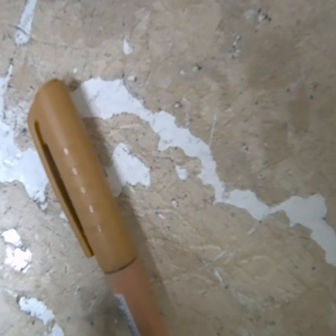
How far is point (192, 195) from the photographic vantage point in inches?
4.66

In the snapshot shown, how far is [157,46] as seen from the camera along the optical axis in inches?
4.48

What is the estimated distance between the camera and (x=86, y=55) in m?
0.110

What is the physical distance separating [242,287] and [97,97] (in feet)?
0.263

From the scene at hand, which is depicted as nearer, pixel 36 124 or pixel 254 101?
pixel 36 124

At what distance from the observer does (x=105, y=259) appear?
104 millimetres

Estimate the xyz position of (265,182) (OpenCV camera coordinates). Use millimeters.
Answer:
(33, 5, 123)

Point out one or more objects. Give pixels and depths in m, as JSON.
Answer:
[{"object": "gold-brown stick pen", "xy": [153, 325], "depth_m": 0.107}]

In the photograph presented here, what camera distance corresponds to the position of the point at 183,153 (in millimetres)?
117

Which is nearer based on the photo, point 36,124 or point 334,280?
point 36,124

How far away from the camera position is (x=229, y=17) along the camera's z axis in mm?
118

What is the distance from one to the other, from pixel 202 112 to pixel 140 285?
57mm

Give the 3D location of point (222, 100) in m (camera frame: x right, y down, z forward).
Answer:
(0.017, -0.021, 0.119)

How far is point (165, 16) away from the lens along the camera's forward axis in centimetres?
11.4

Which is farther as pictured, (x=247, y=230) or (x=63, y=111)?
(x=247, y=230)

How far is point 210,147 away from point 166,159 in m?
0.015

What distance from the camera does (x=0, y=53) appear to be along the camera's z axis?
105mm

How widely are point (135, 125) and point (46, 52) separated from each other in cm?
3.7
